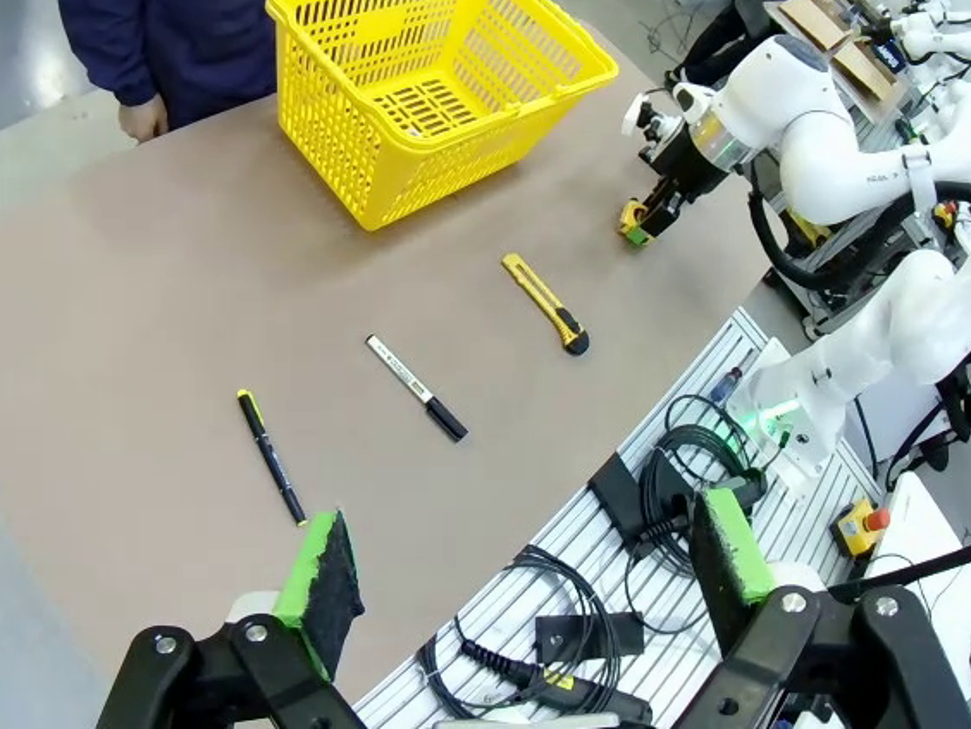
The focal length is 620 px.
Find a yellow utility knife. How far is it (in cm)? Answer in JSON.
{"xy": [574, 336], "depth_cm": 71.3}
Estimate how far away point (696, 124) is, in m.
0.687
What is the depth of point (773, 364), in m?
1.040
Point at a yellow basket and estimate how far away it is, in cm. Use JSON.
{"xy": [427, 69], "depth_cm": 83.8}
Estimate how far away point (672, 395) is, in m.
0.945
